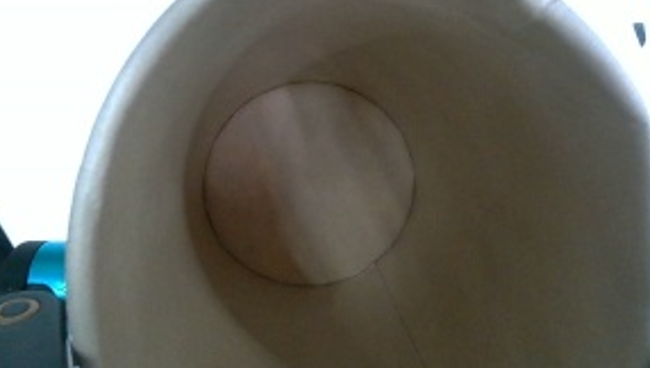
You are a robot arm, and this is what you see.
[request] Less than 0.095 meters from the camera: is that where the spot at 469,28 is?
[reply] yes
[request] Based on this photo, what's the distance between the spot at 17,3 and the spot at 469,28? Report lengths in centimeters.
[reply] 37 centimeters
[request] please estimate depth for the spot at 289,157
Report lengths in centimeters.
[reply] 13 centimeters
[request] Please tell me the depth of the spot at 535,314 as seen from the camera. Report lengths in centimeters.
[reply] 8 centimeters
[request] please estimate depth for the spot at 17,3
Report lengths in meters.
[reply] 0.33 meters
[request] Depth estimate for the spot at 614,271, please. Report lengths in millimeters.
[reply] 66 millimeters
